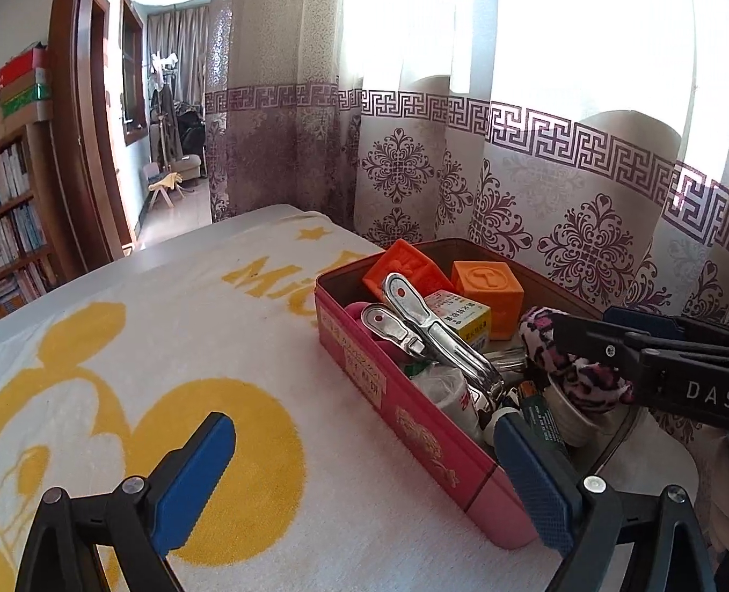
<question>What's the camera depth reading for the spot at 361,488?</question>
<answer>17.3 cm</answer>
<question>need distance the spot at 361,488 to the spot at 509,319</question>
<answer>18.6 cm</answer>
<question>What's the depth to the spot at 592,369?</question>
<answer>15.5 cm</answer>
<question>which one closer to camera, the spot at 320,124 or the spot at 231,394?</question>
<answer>The spot at 231,394</answer>
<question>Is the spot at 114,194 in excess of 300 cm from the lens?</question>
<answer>No</answer>
